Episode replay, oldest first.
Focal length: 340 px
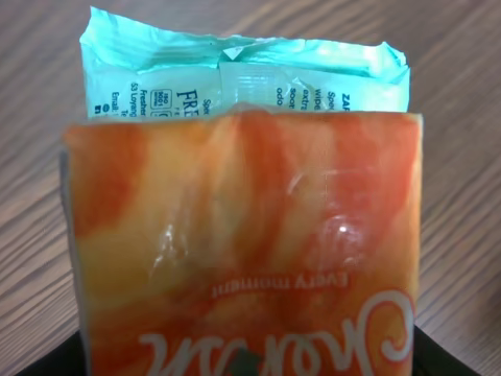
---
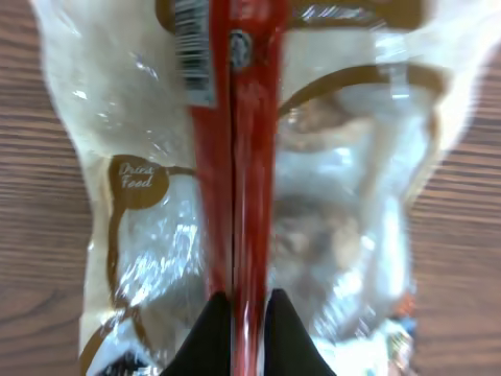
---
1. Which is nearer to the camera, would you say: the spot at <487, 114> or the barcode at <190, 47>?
The barcode at <190, 47>.
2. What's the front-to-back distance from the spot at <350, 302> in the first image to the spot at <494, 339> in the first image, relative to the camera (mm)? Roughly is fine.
190 mm.
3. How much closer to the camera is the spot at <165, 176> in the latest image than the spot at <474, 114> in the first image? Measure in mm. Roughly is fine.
95 mm.
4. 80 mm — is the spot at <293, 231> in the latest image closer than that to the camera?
No.
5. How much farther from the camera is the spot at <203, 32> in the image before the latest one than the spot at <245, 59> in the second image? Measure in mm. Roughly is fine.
93 mm.
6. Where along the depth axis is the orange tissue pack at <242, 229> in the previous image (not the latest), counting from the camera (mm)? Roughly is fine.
54 mm.
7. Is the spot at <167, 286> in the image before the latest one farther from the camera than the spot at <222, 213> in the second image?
No.
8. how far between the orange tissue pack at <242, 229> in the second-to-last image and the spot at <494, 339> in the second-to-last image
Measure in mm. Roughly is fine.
280 mm.
